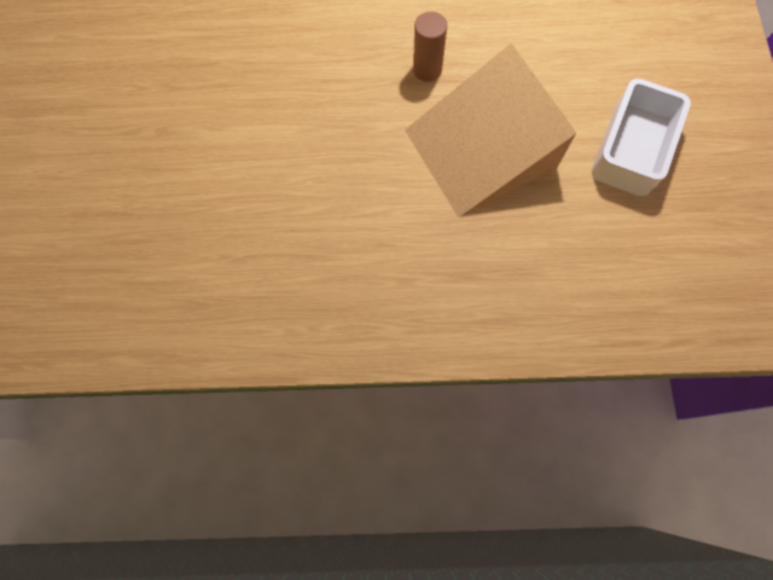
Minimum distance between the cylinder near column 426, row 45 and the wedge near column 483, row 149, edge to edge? about 46mm
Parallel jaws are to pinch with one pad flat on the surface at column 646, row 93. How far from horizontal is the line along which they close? about 1 degree
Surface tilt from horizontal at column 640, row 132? about 0 degrees
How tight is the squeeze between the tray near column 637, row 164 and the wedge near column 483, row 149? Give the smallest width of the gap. about 40mm
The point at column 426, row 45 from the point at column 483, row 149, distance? about 140mm
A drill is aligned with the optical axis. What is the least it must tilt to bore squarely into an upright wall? about 73 degrees
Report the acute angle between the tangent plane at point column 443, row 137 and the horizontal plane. about 29 degrees
